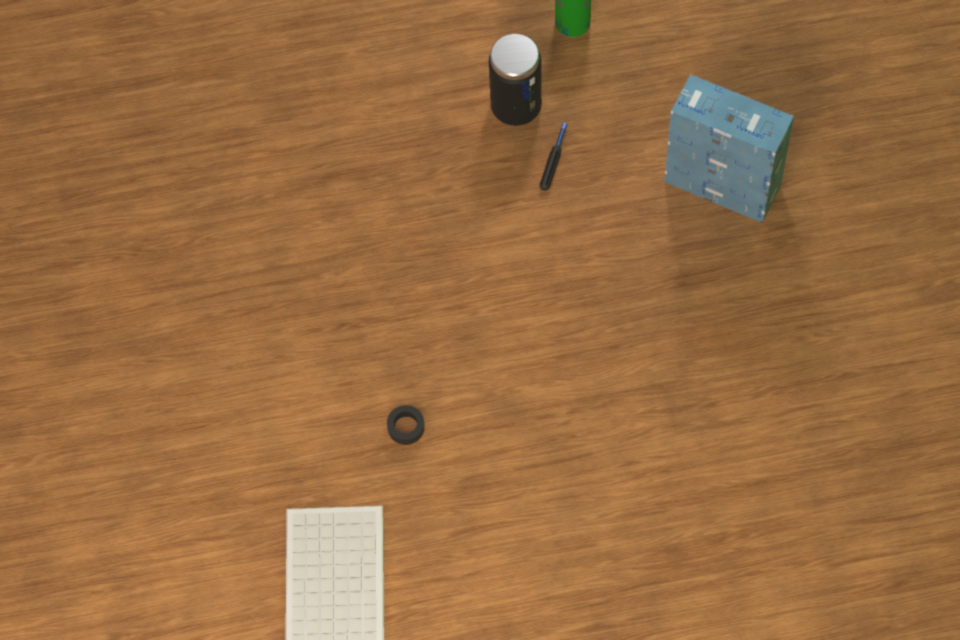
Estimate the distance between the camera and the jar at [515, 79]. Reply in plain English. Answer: The range from the camera to the jar at [515, 79] is 325cm.
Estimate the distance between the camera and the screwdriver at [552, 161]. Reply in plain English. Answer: The range from the camera to the screwdriver at [552, 161] is 333cm.
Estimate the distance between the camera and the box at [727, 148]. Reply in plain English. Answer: The range from the camera to the box at [727, 148] is 315cm.
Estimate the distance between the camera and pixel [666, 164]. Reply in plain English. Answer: The range from the camera to pixel [666, 164] is 327cm.
